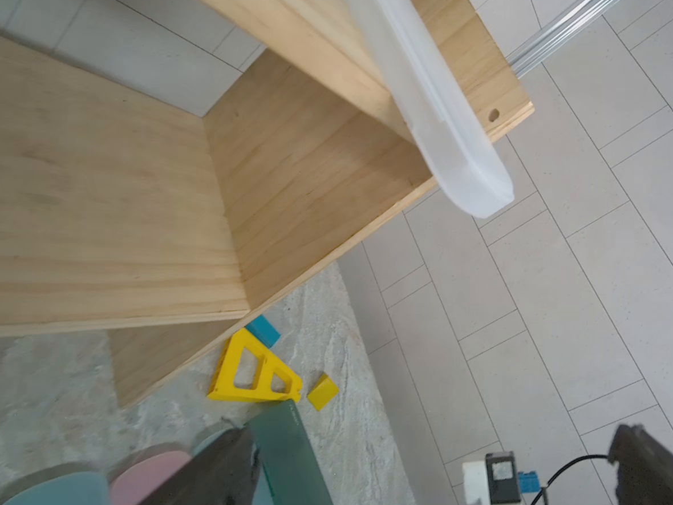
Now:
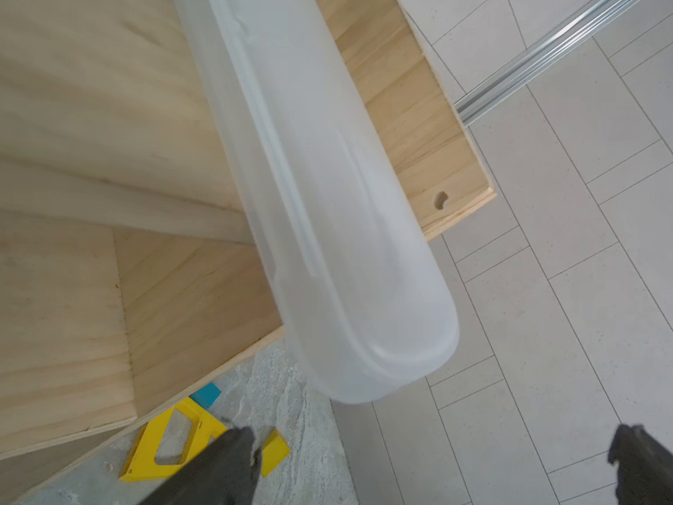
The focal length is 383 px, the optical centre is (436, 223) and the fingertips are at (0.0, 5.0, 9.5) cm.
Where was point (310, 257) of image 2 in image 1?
[438, 109]
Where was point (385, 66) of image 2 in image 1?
[446, 22]
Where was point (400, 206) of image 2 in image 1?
[471, 112]
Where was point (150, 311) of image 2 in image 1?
[257, 228]
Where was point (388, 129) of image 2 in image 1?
[450, 68]
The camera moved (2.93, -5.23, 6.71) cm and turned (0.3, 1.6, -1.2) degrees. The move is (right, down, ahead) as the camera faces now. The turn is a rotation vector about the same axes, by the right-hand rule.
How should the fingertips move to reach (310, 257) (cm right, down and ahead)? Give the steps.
Match in image 1: (438, 109)
Lens distortion: small, but non-square pixels can throw off triangulation
Depth ~ 9.9 cm
Right of the camera = (x - centre x) * depth / focal length = (310 - 436) * 9.9 / 383 = -3.3 cm
Down from the camera = (y - centre y) * depth / focal length = (257 - 223) * 9.9 / 383 = 0.9 cm
From the fingertips = (right, down, depth) - fingertips = (-3.3, 0.9, 9.9) - (0.0, 5.0, 9.5) = (-3.3, -4.1, 0.4) cm
If I closed now, would that point be between the fingertips? no
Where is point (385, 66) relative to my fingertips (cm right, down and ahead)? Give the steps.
Match in image 1: (446, 22)
Lens distortion: small
Corrected for the turn = (446, 22) rotated by (-0.3, -1.6, 1.2) degrees = (439, 25)
Disparity in x = 439 - 385 = 54 px
Pixels from centre = 439 - 436 = 3 px
Depth = (focal length * move right - pixels from centre * move ahead) / disparity = (383 * 2.93 - 3 * 6.71) / 54 = (1122.19 - 20.13) / 54 = 1102.06 / 54 = 20.4 cm
Right of the camera ~ -2.7 cm
Down from the camera ~ -7.8 cm
From the fingertips = (right, down, depth) - fingertips = (-2.7, -7.8, 20.4) - (0.0, 5.0, 9.5) = (-2.7, -12.8, 10.9) cm
If I closed now, would that point be between the fingertips? no
